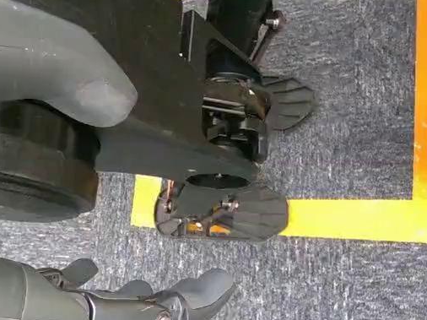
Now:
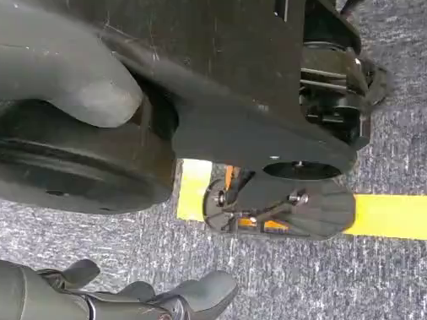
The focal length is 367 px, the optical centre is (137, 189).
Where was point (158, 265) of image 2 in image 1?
[113, 271]
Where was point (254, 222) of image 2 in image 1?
[200, 227]
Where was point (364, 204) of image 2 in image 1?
[295, 208]
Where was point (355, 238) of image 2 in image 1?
[289, 239]
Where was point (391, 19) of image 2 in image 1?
[315, 44]
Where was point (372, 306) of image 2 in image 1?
[303, 299]
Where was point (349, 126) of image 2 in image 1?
[251, 143]
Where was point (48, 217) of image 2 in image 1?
[6, 227]
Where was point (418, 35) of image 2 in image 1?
[336, 58]
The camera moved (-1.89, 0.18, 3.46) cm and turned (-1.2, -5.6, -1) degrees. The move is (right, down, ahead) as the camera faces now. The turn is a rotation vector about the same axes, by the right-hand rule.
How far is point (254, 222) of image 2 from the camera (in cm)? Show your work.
In image 1: (200, 227)
Lens distortion: small
With the camera's turn undone = (200, 227) rotated by (1.2, 5.6, 1) degrees = (237, 221)
Disparity in x = 237 − 254 = -17 px
Pixels from centre = 237 − 137 = 100 px
Depth = (focal length × move right − pixels from centre × move ahead) ÷ disparity = (367 × (-1.89) − 100 × 3.46) ÷ (-17) = (-693.63 − 346) ÷ (-17) = -1039.63 ÷ (-17) = 61.2 cm
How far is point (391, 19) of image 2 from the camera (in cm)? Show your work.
In image 1: (315, 44)
Lens distortion: too large to triangulate
Depth ≈ 56.2 cm
